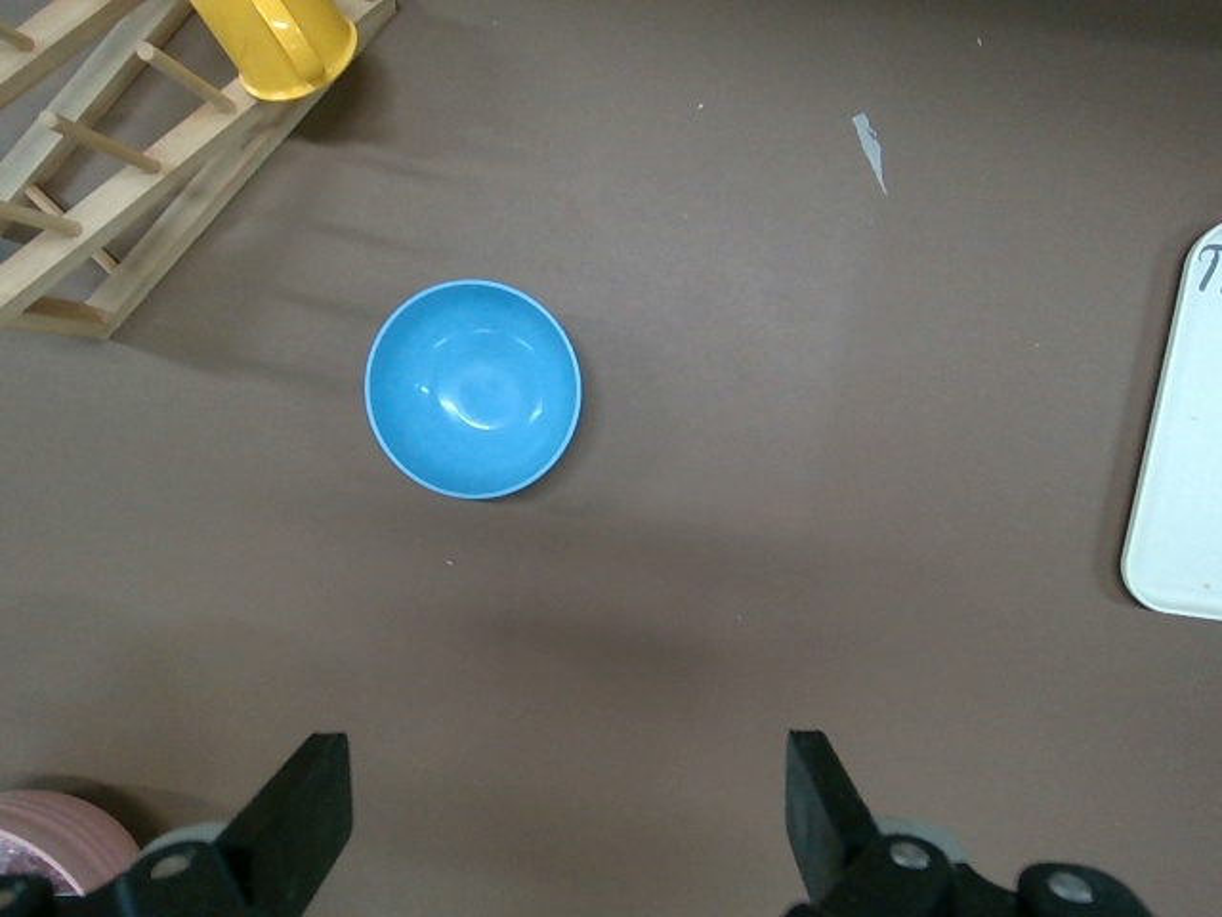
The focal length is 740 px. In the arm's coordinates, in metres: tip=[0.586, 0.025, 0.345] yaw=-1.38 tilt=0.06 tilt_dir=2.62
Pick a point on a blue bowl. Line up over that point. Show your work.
Blue bowl: pixel (472, 386)
Going straight down, the gripper lands at: (623, 488)
Offset right in the image ≈ -0.100 m
Offset up in the image ≈ 0.072 m
Image right, in the arm's axes = (cos(yaw), sin(yaw)) = (cos(-1.38), sin(-1.38)) = (0.190, -0.982)
Image up, in the arm's axes = (-sin(yaw), cos(yaw)) = (0.982, 0.190)
Move = offset right × image right + offset up × image up = -0.100 × (0.190, -0.982) + 0.072 × (0.982, 0.190) = (0.052, 0.112) m
Goal = tip + move = (0.586, 0.025) + (0.052, 0.112) = (0.638, 0.137) m
Length of the move = √(0.052² + 0.112²) = 0.123 m
Lined up to begin with (within 0.02 m)? 0.123 ≥ 0.02, so no
